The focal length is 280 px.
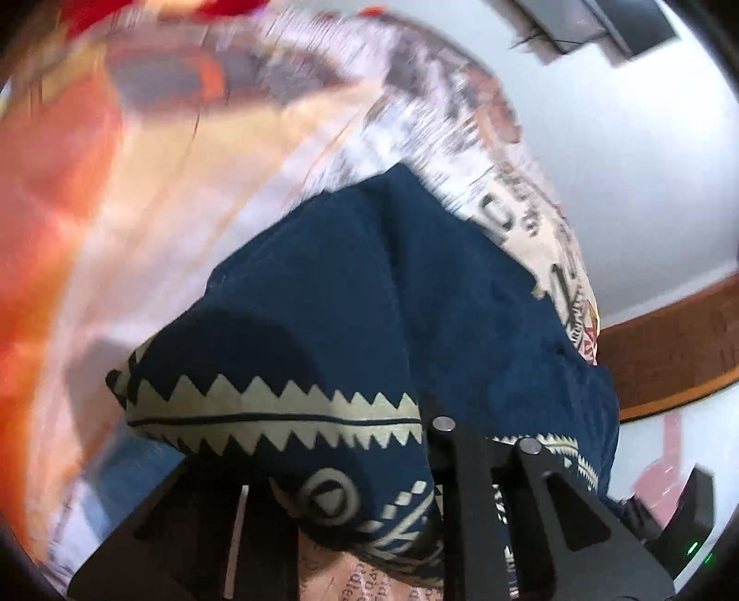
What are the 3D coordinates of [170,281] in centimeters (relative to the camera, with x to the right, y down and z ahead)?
(-9.6, -0.8, 11.1)

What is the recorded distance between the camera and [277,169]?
16.1 centimetres

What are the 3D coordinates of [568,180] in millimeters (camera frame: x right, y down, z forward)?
(1068, -634, 1159)

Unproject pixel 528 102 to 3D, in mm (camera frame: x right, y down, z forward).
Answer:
(744, -919, 945)

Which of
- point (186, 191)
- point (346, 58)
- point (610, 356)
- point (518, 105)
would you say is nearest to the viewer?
point (186, 191)

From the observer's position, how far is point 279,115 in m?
0.159

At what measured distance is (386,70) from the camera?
0.984 feet

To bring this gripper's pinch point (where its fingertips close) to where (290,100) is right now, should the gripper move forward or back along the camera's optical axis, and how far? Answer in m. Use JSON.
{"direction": "forward", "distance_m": 0.042}

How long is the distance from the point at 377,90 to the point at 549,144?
4.457 ft

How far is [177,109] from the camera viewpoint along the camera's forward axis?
9.2cm

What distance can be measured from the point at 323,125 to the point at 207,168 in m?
0.116

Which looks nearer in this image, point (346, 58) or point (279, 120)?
point (279, 120)

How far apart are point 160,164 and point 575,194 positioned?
1.737 meters

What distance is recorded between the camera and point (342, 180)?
212 mm

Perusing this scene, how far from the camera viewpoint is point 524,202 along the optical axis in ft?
0.893

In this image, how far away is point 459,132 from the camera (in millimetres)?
270

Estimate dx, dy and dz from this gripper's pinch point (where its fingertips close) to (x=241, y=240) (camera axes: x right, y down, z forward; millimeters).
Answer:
(-72, -67, 14)

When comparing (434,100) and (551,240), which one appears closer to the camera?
(551,240)

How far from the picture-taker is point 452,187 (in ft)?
0.819

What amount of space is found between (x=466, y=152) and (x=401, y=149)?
7.9cm

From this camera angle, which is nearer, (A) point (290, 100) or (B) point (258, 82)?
(B) point (258, 82)

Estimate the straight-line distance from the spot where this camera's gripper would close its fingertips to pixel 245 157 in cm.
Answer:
13.5

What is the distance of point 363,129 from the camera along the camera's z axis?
22.0 cm

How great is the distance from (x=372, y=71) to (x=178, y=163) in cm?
30.8

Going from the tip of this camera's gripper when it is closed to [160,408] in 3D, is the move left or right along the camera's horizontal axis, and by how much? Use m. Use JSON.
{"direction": "left", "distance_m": 0.045}

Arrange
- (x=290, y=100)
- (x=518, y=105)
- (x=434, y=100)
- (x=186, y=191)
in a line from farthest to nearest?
1. (x=518, y=105)
2. (x=434, y=100)
3. (x=290, y=100)
4. (x=186, y=191)

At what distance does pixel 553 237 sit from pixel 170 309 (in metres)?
0.369
